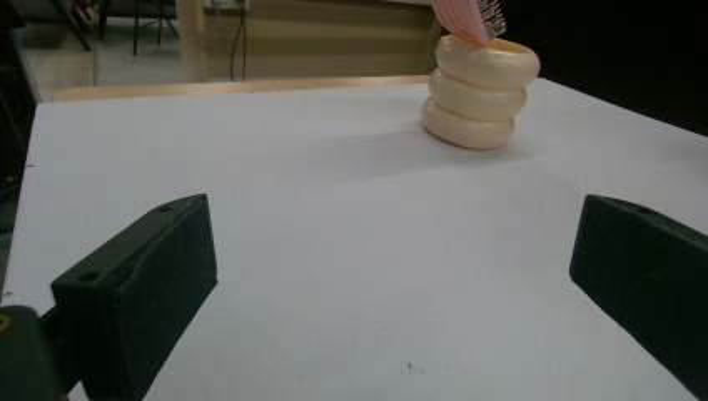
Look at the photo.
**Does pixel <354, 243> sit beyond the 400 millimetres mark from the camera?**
no

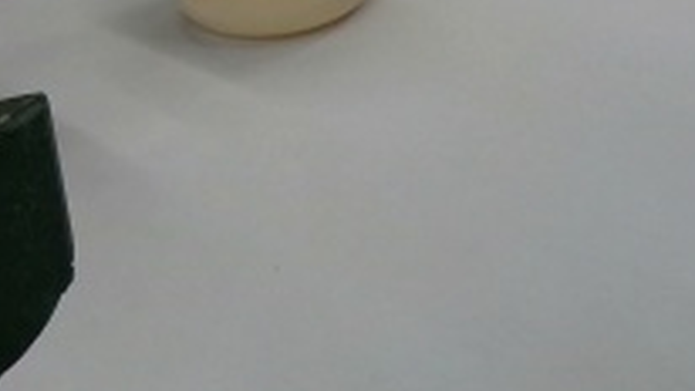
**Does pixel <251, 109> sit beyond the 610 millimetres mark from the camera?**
no

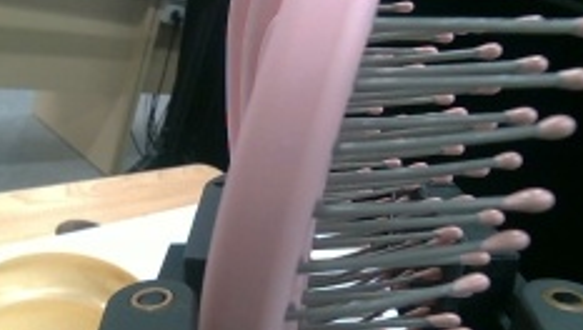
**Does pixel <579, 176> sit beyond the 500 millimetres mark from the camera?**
yes

